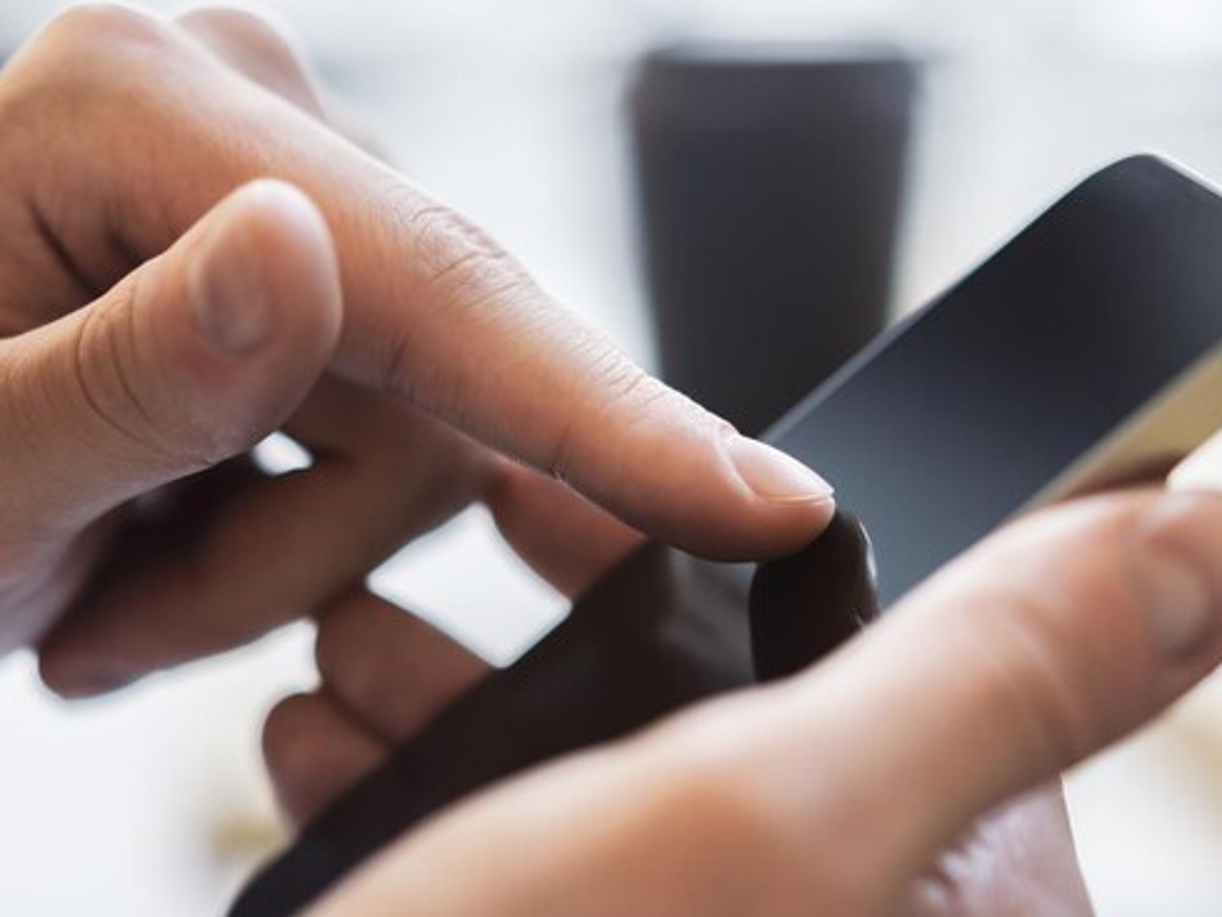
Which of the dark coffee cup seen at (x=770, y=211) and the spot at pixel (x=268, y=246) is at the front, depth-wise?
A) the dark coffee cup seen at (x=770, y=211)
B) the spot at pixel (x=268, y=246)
B

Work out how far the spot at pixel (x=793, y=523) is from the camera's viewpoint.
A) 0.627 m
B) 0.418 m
B

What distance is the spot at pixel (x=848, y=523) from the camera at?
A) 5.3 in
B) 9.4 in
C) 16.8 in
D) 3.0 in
C

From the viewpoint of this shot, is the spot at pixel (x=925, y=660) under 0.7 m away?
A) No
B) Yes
B

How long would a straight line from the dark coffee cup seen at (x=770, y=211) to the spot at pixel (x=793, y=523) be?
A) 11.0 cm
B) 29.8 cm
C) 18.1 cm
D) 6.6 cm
B

